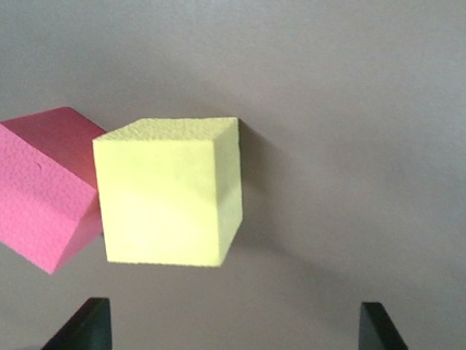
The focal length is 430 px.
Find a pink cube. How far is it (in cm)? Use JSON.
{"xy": [32, 196], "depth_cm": 21.3}
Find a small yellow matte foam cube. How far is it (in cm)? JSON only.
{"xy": [167, 172], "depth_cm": 19.8}
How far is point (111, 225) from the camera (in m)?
0.209
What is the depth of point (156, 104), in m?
0.253
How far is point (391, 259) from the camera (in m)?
0.258
